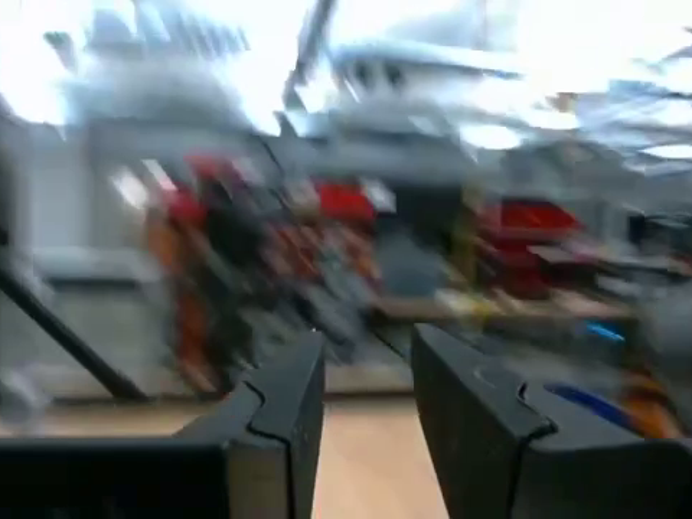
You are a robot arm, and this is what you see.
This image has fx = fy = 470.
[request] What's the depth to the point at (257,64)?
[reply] Depth: 3.147 m.
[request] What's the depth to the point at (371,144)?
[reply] Depth: 3.417 m.
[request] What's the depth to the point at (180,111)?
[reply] Depth: 3.093 m.
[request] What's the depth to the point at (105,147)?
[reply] Depth: 3.022 m.
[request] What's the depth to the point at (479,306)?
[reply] Depth: 2.475 m.
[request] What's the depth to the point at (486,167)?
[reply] Depth: 3.501 m.
